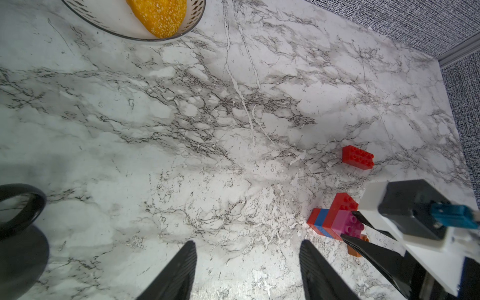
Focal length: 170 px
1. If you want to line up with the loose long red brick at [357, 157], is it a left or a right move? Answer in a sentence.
Horizontally, the loose long red brick at [357, 157] is offset from the gripper to the right.
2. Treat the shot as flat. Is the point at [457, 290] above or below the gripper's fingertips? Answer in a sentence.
The point at [457, 290] appears below the gripper's fingertips in the shot.
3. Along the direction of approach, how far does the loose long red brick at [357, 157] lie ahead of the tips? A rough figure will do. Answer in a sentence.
The approach-axis offset between the TCP and the loose long red brick at [357, 157] is 24 cm.
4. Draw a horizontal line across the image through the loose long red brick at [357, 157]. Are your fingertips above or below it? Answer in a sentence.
In the image, the fingertips are below the loose long red brick at [357, 157].
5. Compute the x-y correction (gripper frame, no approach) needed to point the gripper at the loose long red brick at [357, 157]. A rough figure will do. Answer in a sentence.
It's 23 cm to the right and 7 cm down in the gripper's frame.
